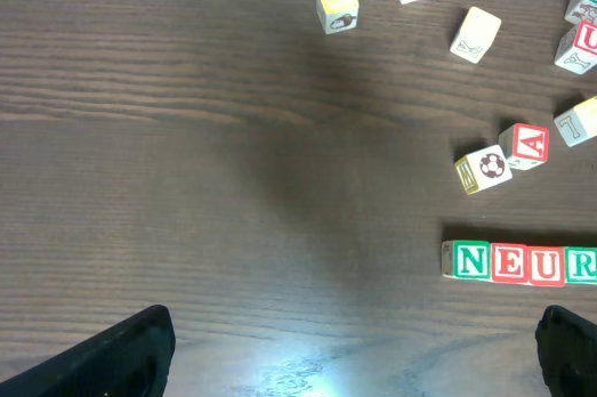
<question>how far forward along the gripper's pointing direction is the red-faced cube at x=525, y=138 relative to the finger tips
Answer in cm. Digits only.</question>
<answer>22.5</answer>
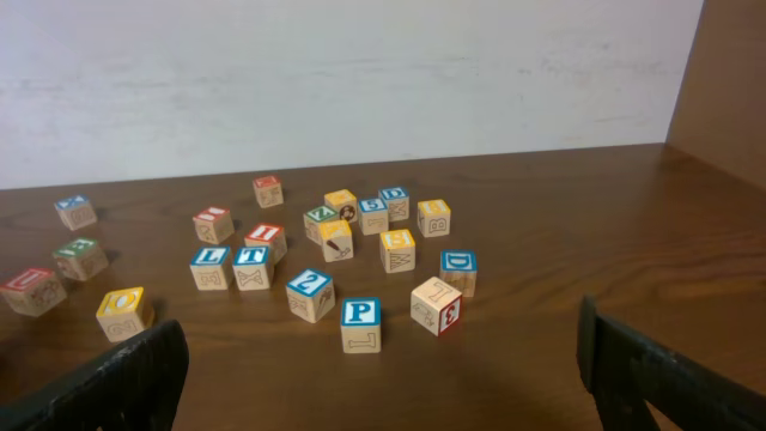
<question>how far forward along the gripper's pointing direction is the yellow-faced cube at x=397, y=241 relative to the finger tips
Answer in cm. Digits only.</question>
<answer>26.0</answer>
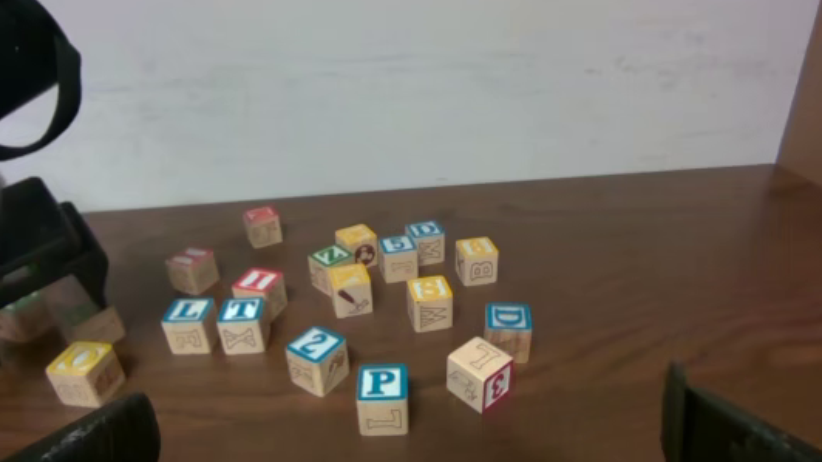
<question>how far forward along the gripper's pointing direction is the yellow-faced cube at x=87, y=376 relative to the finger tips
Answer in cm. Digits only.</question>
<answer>18.0</answer>
